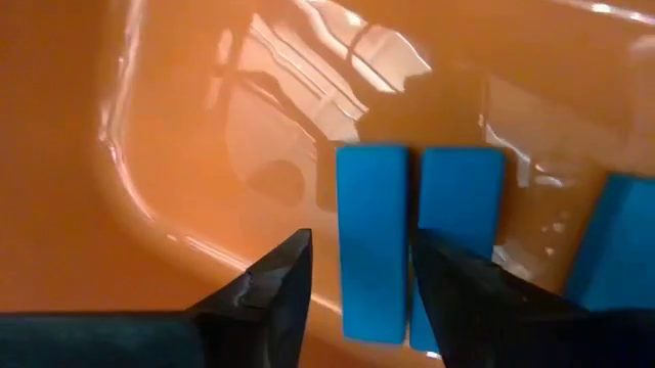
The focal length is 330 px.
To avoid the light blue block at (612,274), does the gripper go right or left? Left.
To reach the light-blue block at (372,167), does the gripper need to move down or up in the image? Up.
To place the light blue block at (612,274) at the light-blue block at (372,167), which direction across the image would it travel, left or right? Left.
